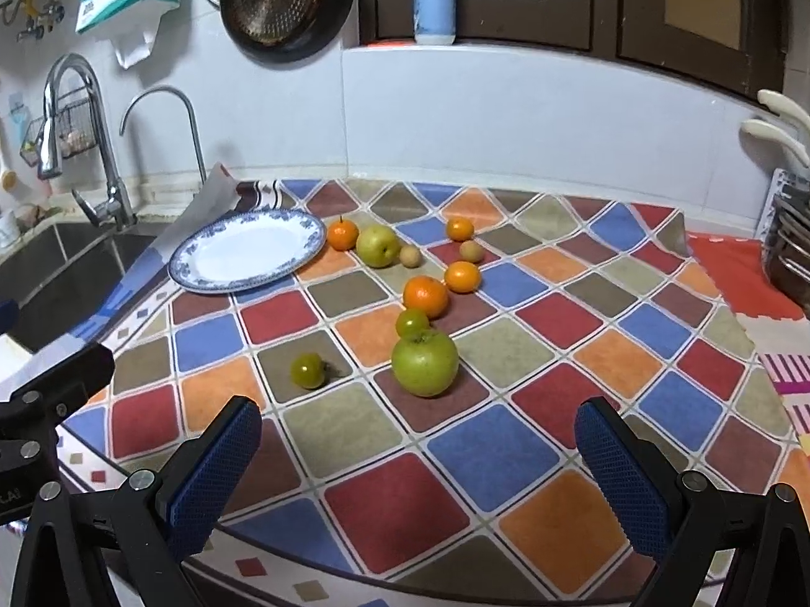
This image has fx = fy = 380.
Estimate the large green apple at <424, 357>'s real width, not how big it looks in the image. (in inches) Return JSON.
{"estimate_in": 1.9}
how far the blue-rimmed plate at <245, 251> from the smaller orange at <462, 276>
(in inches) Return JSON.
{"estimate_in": 11.5}
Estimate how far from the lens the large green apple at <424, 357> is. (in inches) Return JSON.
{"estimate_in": 10.5}
